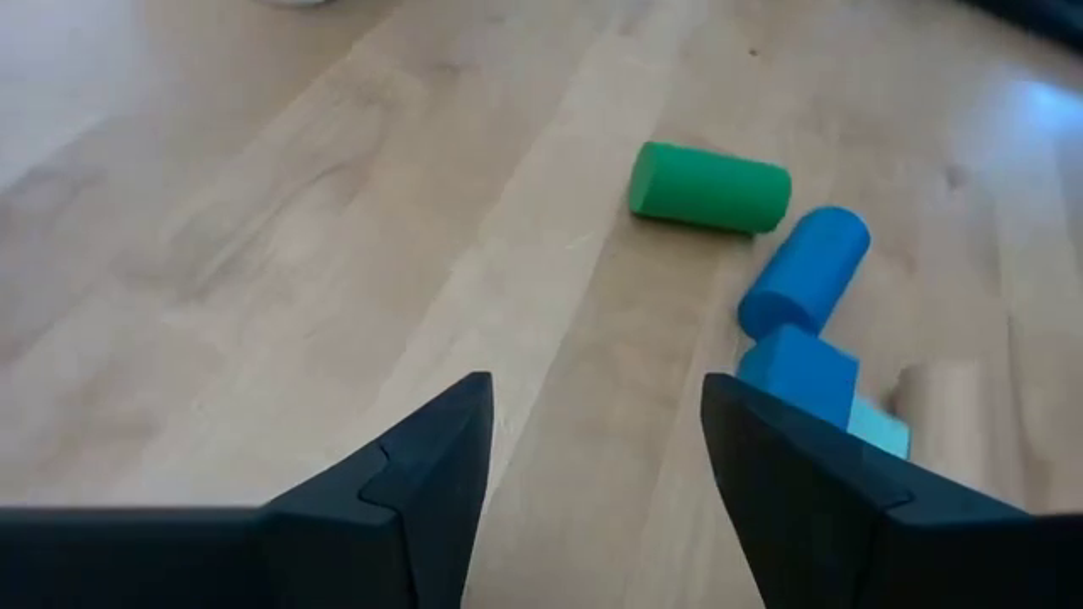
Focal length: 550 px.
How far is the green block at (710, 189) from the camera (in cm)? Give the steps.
Real size ≈ 3.0 cm
Edges: (704, 226), (716, 153)
Size in the image = √((716 − 704)² + (226 − 153)²) = 74 px
Distance = focal length × real size ÷ size in the image = 550 × 3.0 ÷ 74 = 22.3 cm
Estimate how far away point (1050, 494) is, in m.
0.212
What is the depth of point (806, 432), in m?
0.077
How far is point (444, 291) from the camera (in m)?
0.197
